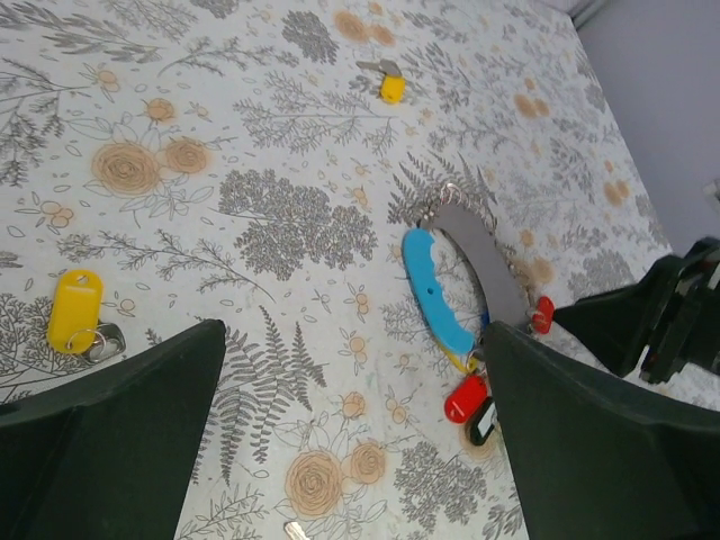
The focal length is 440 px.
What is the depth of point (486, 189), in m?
0.470
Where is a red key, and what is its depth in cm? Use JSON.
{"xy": [468, 396], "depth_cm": 35.4}
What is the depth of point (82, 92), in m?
0.284
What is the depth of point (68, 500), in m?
0.072
